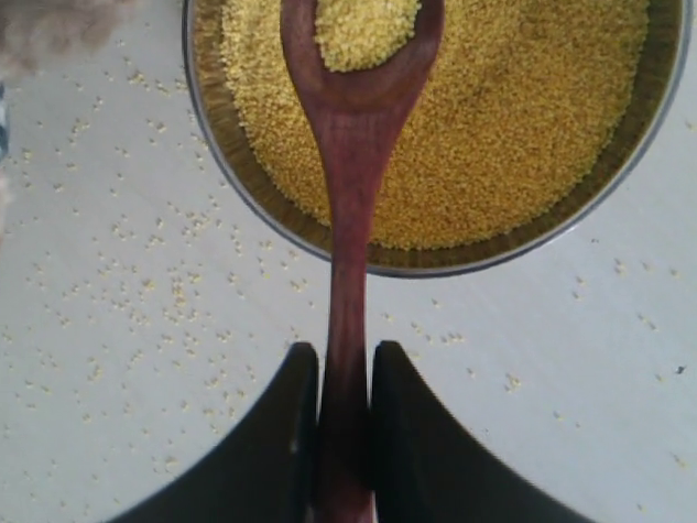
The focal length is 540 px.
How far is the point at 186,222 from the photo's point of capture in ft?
0.798

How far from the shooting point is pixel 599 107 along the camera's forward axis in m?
0.158

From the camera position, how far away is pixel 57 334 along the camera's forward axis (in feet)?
0.872

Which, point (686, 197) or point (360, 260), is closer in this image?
point (360, 260)

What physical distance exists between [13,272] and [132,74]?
115mm

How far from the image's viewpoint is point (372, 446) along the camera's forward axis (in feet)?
0.338

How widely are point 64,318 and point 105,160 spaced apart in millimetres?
79

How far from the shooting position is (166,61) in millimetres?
236

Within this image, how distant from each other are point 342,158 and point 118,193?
180mm

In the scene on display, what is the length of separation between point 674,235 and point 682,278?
0.63 inches

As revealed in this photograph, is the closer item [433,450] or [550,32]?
[433,450]

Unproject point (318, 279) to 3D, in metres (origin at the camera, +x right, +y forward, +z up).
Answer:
(-0.013, 0.232, -0.007)

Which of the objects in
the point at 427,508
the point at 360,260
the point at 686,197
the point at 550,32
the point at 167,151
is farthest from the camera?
the point at 167,151

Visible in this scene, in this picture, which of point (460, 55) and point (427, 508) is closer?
point (427, 508)

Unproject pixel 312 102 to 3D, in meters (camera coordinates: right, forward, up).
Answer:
(-0.007, 0.105, 0.031)

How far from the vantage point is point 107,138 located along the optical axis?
9.75 inches

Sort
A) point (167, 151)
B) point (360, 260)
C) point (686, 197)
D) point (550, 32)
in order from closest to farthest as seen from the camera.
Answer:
point (360, 260), point (550, 32), point (686, 197), point (167, 151)

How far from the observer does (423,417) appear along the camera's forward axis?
0.089 metres

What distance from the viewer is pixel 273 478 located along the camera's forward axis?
0.070 m

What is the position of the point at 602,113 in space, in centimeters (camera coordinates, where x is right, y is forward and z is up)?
(7.4, 15.8, 4.3)

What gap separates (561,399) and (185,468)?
0.169 meters

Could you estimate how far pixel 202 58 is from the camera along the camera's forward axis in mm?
169

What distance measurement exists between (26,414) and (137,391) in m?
0.064
